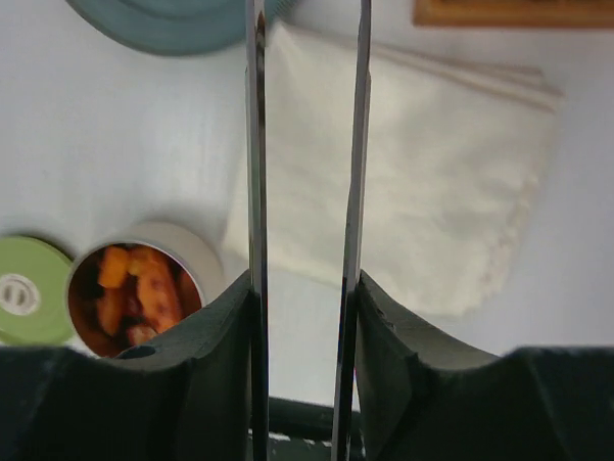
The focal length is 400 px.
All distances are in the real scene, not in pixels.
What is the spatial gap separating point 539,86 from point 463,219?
11.7cm

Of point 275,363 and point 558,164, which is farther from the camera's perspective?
point 275,363

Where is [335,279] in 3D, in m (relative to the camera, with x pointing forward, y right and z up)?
(0.349, 0.025, -0.043)

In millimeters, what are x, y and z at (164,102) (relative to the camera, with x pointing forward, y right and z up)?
(332, -119, 107)

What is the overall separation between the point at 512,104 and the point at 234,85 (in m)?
0.216

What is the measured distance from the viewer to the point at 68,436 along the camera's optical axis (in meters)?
0.033

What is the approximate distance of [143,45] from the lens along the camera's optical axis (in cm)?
30.2

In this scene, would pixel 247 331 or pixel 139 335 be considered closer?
pixel 247 331

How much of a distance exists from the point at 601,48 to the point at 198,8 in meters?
0.313

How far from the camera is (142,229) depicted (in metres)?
0.329

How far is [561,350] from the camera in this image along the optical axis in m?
0.034

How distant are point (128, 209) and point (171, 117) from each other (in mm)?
92

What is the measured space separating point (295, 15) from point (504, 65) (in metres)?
0.168

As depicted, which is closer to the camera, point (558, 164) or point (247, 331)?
point (247, 331)

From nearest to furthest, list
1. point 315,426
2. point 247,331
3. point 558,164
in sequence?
point 247,331 → point 558,164 → point 315,426

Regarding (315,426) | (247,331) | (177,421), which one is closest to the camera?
(177,421)

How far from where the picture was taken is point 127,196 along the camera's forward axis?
35.5cm

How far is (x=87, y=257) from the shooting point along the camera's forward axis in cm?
30.5

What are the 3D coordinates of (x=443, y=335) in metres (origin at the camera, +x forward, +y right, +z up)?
(0.085, 0.029, -0.022)

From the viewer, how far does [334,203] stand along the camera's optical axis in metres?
0.333

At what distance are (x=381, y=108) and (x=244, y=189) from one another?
12.7cm

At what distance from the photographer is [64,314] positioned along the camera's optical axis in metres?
0.378

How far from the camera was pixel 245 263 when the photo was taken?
0.365 m
